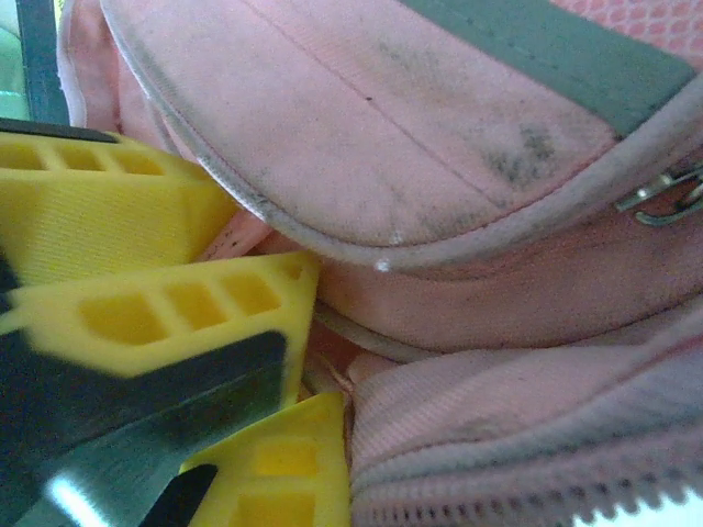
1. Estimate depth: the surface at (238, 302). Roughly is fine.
74 mm
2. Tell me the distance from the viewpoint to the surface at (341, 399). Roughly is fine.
89 mm
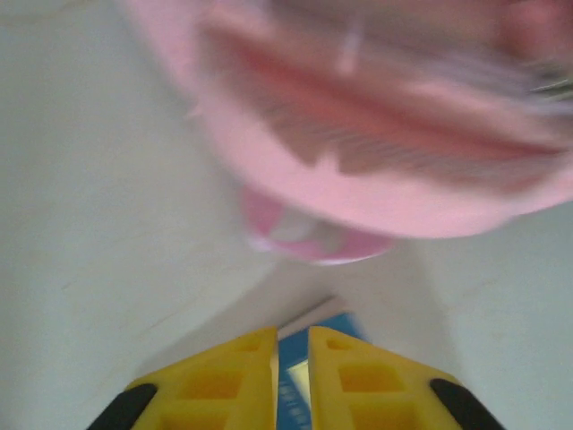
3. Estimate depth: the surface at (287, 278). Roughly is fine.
196 mm
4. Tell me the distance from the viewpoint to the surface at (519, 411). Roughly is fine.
230 mm
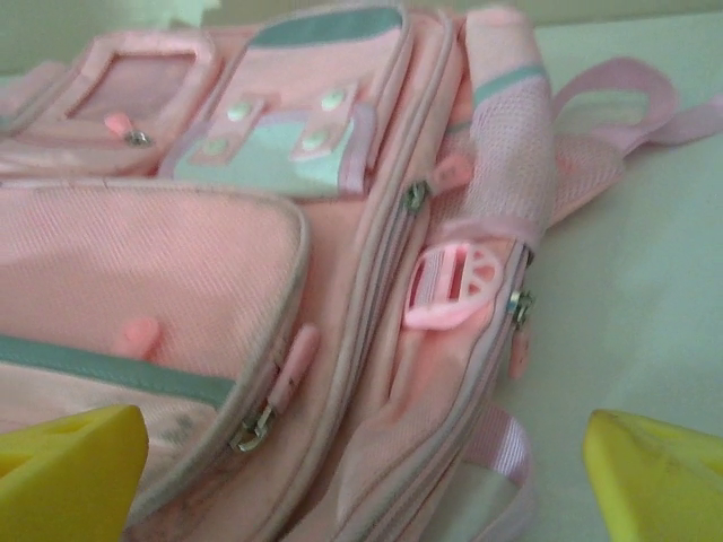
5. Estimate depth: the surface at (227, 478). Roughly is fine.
136 mm
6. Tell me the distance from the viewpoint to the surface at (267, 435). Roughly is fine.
135 mm
